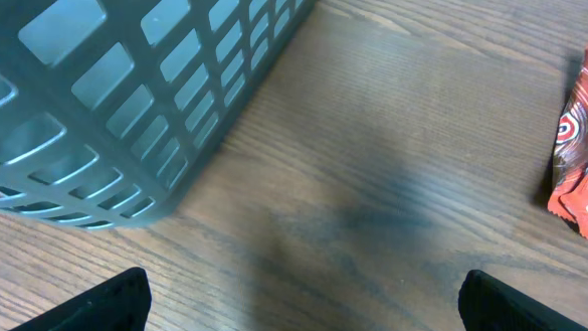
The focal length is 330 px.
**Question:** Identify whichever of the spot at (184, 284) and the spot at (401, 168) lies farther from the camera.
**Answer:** spot at (401, 168)

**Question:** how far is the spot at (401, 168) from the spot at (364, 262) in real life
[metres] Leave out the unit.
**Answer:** 0.078

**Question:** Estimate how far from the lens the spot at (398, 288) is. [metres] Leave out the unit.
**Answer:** 0.213

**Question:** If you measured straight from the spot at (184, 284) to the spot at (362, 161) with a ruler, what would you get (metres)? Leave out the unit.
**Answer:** 0.154

